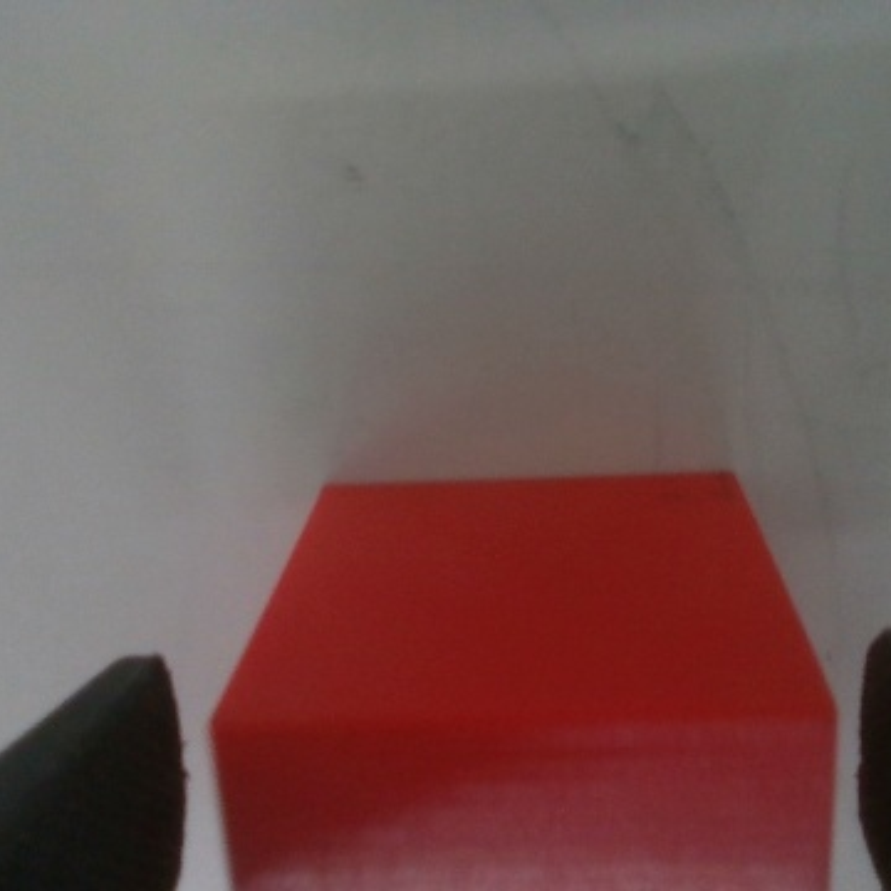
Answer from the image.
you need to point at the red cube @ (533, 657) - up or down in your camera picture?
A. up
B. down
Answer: A.
